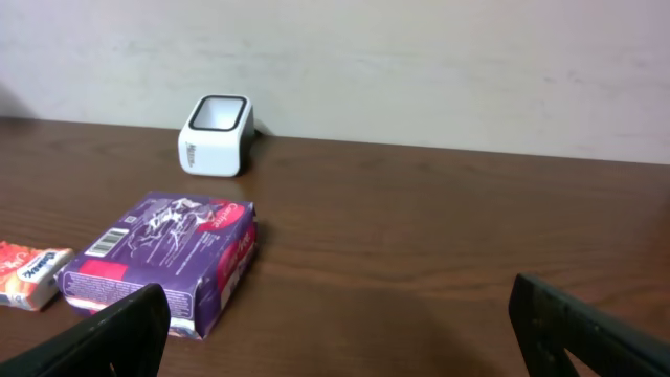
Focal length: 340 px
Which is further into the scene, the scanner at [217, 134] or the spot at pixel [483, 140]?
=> spot at pixel [483, 140]
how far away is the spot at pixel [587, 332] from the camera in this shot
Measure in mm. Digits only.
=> 67
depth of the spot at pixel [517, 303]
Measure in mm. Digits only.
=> 91
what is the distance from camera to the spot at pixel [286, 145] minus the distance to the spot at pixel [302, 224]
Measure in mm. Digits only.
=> 191
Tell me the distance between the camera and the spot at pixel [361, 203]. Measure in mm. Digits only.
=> 438
